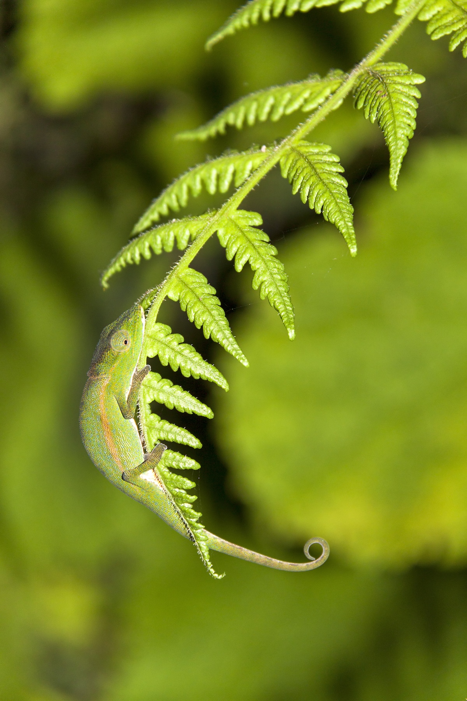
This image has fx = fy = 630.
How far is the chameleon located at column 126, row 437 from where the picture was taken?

0.159m

